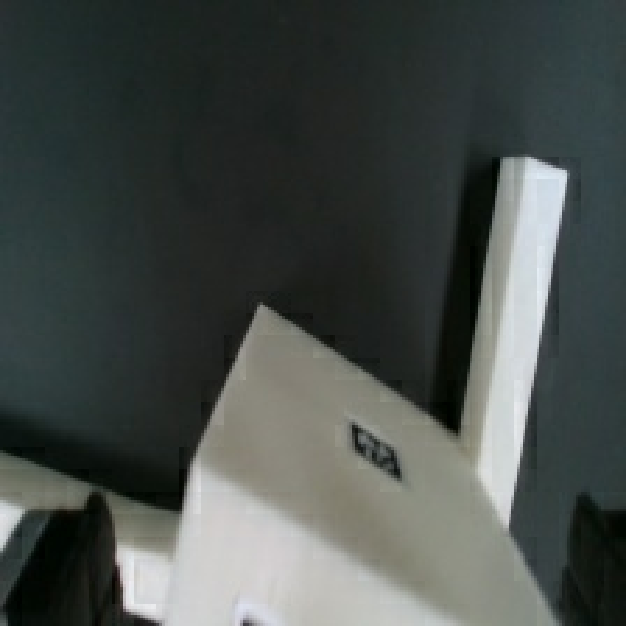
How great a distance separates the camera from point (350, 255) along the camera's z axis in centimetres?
24.3

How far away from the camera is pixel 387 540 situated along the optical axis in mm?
135

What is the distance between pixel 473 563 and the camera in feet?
0.506

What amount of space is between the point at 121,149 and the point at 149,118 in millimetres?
18

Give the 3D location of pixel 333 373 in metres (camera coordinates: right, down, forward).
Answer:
(0.008, 0.018, 0.220)

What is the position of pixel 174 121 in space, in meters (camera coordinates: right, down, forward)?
(-0.077, -0.056, 0.237)

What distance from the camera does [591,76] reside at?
0.233 meters

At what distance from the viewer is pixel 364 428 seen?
188mm

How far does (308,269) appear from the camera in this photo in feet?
0.802

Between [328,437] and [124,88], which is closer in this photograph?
[328,437]

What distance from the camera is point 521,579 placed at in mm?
163

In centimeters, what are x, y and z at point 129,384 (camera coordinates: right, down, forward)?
(-10.6, 2.4, 25.2)

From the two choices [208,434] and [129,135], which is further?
[129,135]

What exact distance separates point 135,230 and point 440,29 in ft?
0.572

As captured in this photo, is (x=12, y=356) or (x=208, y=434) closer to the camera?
(x=208, y=434)

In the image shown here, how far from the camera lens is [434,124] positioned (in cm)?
23.6

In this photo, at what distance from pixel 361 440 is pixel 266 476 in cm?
6.3

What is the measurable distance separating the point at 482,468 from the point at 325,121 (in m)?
0.129

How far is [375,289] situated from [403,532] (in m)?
0.112

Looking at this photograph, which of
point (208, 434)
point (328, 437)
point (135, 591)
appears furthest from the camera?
point (135, 591)

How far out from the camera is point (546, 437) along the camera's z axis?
25.3cm

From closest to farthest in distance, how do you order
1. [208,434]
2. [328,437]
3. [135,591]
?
[208,434]
[328,437]
[135,591]

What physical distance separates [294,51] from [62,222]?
0.450ft
